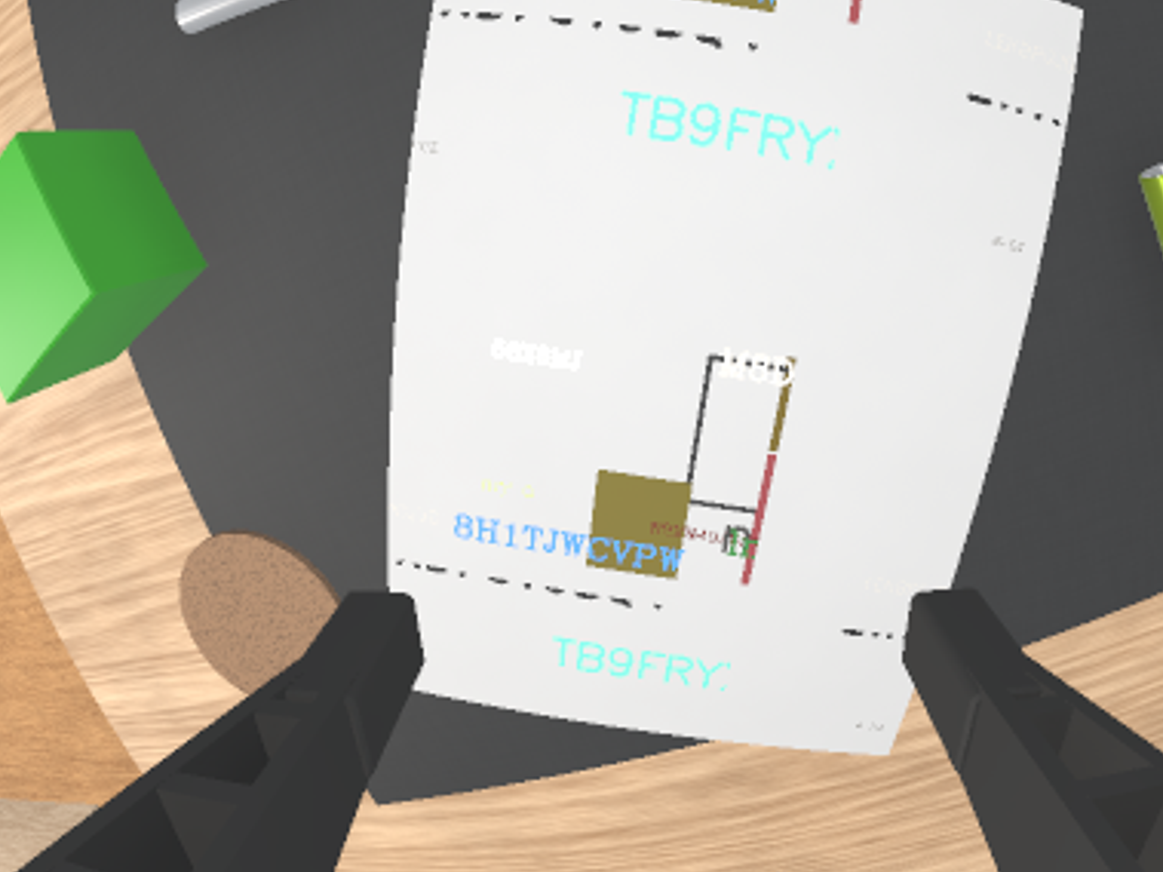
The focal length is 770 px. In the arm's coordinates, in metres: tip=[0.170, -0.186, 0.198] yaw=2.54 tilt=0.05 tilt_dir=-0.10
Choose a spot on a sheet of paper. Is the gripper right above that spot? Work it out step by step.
Sheet of paper: pixel (707, 311)
Going straight down, the gripper lands at: (683, 361)
Gap right in the image: about 0.007 m
Gap up in the image: about 0.016 m
Image right, in the arm's axes = (cos(yaw), sin(yaw)) = (cos(2.54), sin(2.54)) = (-0.824, 0.566)
Image up, in the arm's axes = (-sin(yaw), cos(yaw)) = (-0.566, -0.824)
Move = gap right * image right + gap up * image up = 0.007 * (-0.824, 0.566) + 0.016 * (-0.566, -0.824) = (-0.015, -0.009) m
New position = tip + move = (0.170, -0.186) + (-0.015, -0.009) = (0.155, -0.195) m
Distance to move = sqrt((-0.015)^2 + (-0.009)^2) = 0.017 m
Lined up (within 0.02 m)? 0.017 < 0.02, so yes
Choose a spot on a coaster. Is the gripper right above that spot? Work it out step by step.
Coaster: pixel (253, 606)
Going straight down, the gripper lands at: (683, 361)
Gap right in the image: about -0.177 m
Gap up in the image: about -0.099 m
Image right, in the arm's axes = (cos(yaw), sin(yaw)) = (cos(2.54), sin(2.54)) = (-0.824, 0.566)
Image up, in the arm's axes = (-sin(yaw), cos(yaw)) = (-0.566, -0.824)
Move = gap right * image right + gap up * image up = -0.177 * (-0.824, 0.566) + (-0.099) * (-0.566, -0.824) = (0.202, -0.019) m
New position = tip + move = (0.170, -0.186) + (0.202, -0.019) = (0.372, -0.205) m
Distance to move = sqrt(0.202^2 + (-0.019)^2) = 0.203 m
Lined up (within 0.02 m)? 0.203 >= 0.02, so no
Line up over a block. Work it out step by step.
Block: pixel (65, 256)
Going straight down, the gripper lands at: (683, 361)
Gap right in the image: about -0.183 m
Gap up in the image: about 0.050 m
Image right, in the arm's axes = (cos(yaw), sin(yaw)) = (cos(2.54), sin(2.54)) = (-0.824, 0.566)
Image up, in the arm's axes = (-sin(yaw), cos(yaw)) = (-0.566, -0.824)
Move = gap right * image right + gap up * image up = -0.183 * (-0.824, 0.566) + 0.050 * (-0.566, -0.824) = (0.122, -0.145) m
New position = tip + move = (0.170, -0.186) + (0.122, -0.145) = (0.292, -0.331) m
Distance to move = sqrt(0.122^2 + (-0.145)^2) = 0.189 m
Lined up to begin with (within 0.02 m)? 0.189 >= 0.02, so no
